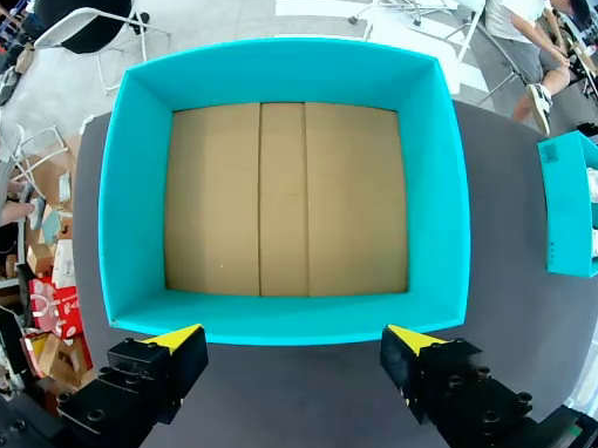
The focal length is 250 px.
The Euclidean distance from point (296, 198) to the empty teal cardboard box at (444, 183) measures 19.1 cm.
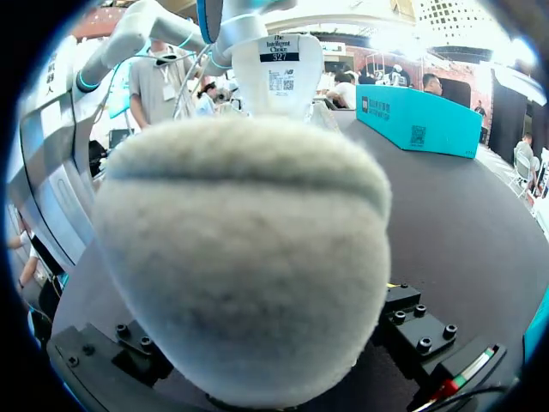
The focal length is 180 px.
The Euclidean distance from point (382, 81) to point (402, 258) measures 530.0 cm.
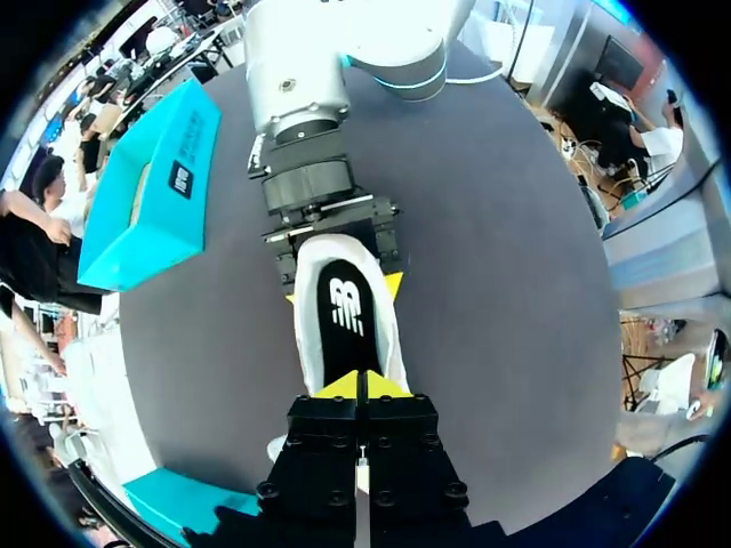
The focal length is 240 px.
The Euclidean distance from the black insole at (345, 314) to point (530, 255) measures 25.3 cm.
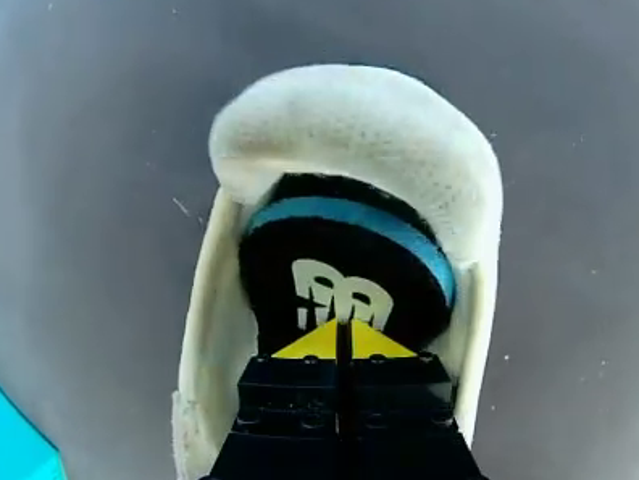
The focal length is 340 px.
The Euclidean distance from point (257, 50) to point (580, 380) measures 26.8 cm.
